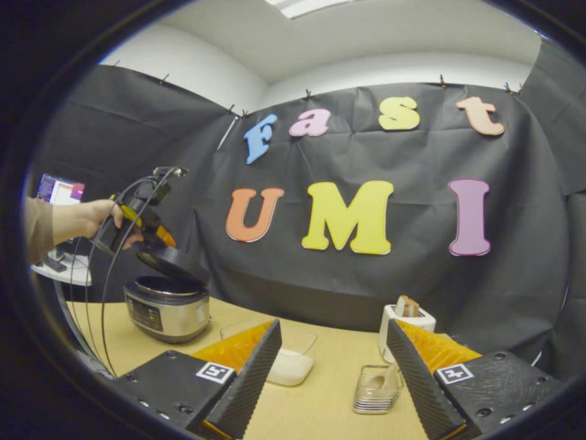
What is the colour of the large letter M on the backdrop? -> The letter M is yellow.
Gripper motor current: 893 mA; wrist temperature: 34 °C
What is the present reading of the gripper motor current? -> 893 mA
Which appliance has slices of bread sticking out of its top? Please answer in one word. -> Toaster
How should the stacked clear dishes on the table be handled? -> Gently, keeping the stack level.
closer one? the rice cooker @ x=167, y=310 / the spot at pixel x=395, y=88
Answer in JSON. -> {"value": "rice cooker @ x=167, y=310"}
